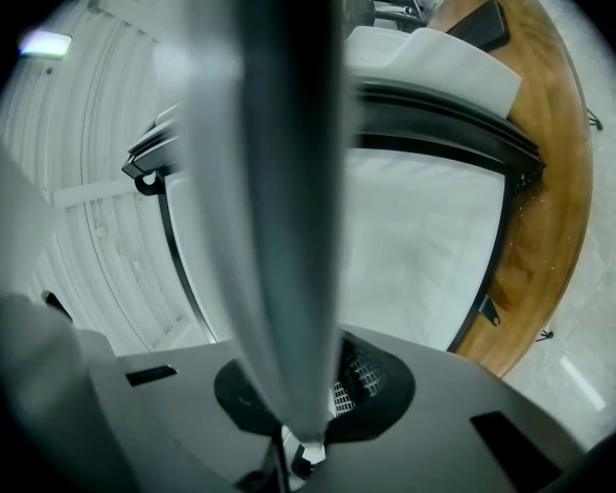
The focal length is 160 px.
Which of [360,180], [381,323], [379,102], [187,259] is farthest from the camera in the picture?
[381,323]

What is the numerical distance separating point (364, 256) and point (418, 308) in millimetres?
177

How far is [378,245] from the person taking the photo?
1.156 feet

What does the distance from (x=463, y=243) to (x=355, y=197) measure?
0.221 m

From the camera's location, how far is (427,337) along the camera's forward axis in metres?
0.253

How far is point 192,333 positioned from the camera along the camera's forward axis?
66.47 inches

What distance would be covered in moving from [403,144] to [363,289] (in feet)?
1.177

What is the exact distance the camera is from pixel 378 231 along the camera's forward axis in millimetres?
341

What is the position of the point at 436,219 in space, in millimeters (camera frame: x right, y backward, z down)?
(240, -240, -49)

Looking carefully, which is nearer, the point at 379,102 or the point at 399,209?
the point at 379,102

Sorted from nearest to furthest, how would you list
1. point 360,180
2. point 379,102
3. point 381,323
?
point 379,102 < point 360,180 < point 381,323

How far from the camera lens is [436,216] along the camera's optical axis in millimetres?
239

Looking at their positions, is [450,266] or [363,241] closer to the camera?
[450,266]

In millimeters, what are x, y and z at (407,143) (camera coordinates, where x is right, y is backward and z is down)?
(85, -106, -89)

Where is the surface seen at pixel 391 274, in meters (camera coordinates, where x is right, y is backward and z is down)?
(0.211, -0.368, 0.071)

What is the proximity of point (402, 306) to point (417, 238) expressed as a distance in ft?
0.636

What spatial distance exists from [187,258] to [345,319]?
1.369ft

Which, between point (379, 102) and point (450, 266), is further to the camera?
point (450, 266)

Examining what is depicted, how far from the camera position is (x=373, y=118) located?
0.278ft

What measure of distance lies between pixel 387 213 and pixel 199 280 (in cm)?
37.8

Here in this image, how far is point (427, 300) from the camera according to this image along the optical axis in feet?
0.893

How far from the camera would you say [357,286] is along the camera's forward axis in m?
0.395

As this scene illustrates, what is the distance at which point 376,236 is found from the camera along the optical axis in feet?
1.134
